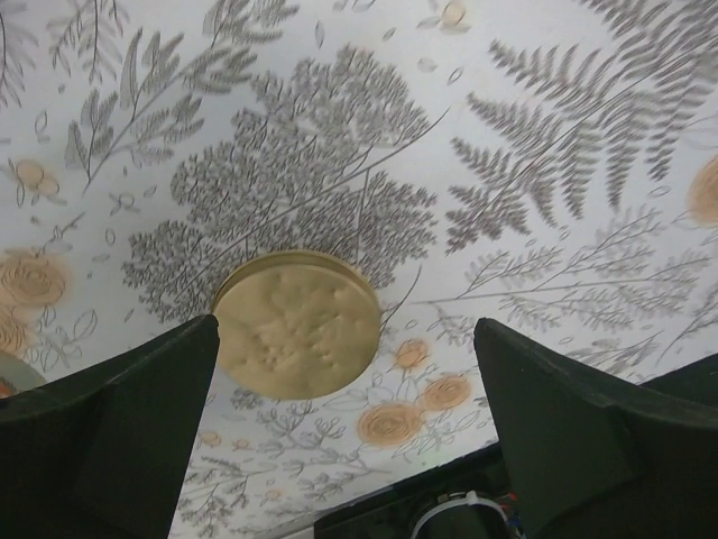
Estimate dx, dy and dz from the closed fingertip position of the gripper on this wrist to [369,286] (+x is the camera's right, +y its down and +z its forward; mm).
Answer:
(11, -12, 63)

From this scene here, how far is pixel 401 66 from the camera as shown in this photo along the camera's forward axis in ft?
0.547

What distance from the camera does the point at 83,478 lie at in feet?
0.247

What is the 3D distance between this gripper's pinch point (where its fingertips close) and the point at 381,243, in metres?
0.066

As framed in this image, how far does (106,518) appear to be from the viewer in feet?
0.272

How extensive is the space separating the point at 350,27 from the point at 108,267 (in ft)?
0.476

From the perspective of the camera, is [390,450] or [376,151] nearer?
[376,151]

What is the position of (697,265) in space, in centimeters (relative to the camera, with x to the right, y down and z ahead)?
(18.2, -0.4, 22.8)

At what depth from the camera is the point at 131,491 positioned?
92mm

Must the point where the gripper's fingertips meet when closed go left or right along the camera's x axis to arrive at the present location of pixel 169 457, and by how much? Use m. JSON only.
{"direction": "left", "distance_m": 0.045}

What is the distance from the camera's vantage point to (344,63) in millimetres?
165

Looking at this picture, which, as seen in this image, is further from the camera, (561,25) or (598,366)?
(598,366)

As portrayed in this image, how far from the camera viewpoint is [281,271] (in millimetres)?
194

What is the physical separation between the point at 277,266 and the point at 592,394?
0.138m

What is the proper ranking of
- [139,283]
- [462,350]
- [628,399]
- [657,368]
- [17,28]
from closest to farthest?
1. [628,399]
2. [17,28]
3. [139,283]
4. [462,350]
5. [657,368]

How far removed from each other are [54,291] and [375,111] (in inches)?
6.53

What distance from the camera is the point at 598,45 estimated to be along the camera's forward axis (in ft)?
0.555

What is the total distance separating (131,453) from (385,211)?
0.138 m

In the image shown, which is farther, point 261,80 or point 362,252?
point 362,252

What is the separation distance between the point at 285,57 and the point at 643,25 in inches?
5.42

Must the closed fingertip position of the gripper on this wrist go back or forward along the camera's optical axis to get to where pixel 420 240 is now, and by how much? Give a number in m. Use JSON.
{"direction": "forward", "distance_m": 0.056}

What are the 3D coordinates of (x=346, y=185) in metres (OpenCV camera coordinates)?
(-0.002, -0.038, 0.189)

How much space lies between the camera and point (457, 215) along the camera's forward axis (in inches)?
7.89

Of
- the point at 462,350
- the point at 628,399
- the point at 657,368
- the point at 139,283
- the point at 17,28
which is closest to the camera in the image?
the point at 628,399

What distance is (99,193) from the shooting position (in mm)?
181

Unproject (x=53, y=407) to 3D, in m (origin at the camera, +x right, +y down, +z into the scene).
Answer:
(-0.050, 0.022, 0.073)
